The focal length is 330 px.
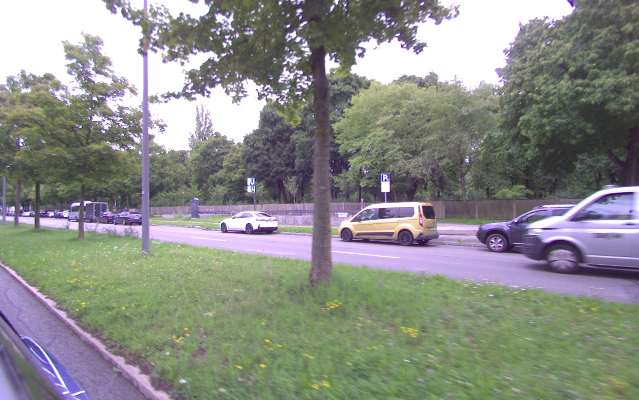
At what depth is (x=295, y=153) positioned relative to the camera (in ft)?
163

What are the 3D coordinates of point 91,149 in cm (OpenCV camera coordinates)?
(-779, -167, 1160)

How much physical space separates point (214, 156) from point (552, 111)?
60.1 meters

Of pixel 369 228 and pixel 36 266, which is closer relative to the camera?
pixel 36 266

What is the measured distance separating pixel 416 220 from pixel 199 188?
64811mm

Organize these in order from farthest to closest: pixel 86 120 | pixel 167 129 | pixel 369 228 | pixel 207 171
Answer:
pixel 207 171 > pixel 369 228 > pixel 167 129 > pixel 86 120

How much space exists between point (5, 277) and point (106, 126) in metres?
7.73

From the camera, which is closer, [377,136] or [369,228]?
[369,228]

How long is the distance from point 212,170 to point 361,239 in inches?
2251

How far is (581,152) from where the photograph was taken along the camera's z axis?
18.9 meters

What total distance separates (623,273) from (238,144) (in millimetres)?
70170

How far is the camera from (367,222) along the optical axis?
49.6 ft

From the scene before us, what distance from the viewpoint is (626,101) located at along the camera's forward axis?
12117 mm

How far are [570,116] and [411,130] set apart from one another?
60.4ft

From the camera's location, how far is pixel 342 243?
1569 centimetres

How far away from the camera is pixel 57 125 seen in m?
12.6

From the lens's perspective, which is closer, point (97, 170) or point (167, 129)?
point (97, 170)

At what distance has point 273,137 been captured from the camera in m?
51.9

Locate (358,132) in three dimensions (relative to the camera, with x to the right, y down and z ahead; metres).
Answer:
(4.19, -6.19, 31.86)

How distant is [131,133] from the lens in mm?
12918

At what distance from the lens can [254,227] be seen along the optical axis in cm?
2090

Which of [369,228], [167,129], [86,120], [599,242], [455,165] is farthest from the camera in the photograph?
[455,165]

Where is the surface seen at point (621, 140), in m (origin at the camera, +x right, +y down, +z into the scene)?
(14.55, -2.66, 15.74)
